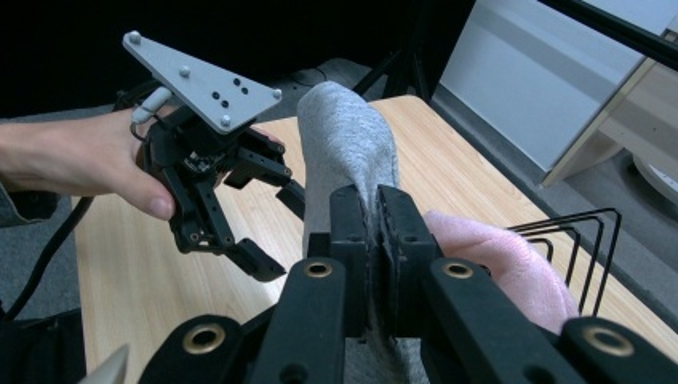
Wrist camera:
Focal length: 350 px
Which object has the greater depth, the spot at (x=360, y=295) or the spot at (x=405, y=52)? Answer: spot at (x=405, y=52)
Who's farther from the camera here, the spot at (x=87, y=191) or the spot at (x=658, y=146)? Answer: spot at (x=658, y=146)
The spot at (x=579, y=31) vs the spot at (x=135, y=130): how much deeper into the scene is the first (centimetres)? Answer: 96.3
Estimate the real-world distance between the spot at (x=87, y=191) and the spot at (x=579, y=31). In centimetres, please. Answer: 150.0
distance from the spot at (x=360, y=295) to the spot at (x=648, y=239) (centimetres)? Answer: 174.6
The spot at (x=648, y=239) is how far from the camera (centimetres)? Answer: 133.7
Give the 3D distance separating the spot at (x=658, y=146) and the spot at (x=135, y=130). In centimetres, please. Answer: 148.4
